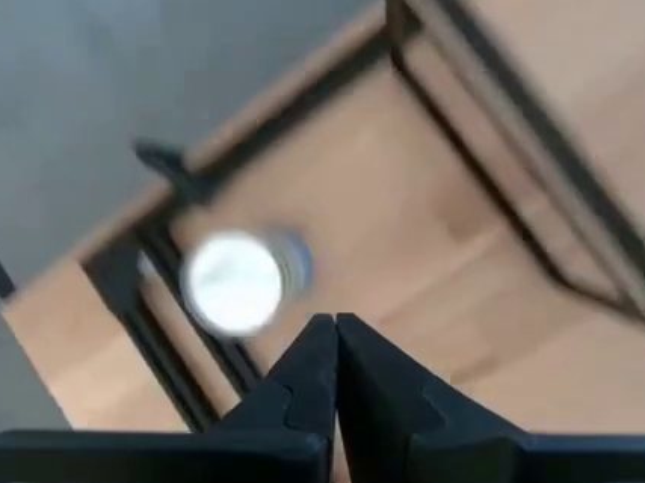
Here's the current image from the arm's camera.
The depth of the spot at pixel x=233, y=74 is 45.5 inches.
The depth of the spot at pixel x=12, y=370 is 53.4 inches.
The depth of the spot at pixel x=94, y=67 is 48.0 inches.
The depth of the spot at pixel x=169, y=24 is 46.2 inches.
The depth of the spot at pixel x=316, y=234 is 15.6 inches.
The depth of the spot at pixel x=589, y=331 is 14.5 inches.
